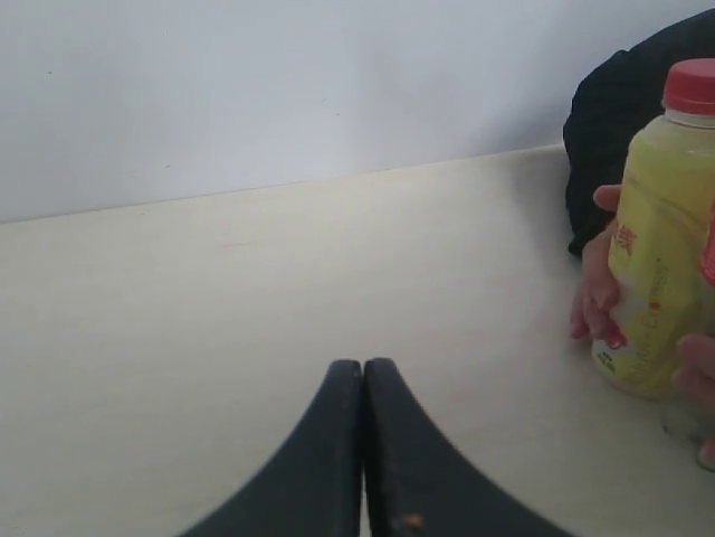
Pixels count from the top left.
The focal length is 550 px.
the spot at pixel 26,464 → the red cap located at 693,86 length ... 43.4 centimeters
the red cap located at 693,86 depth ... 27.1 centimeters
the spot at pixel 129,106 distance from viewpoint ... 61.3 centimeters
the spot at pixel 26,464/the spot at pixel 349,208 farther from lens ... the spot at pixel 349,208
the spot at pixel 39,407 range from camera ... 38.9 centimeters
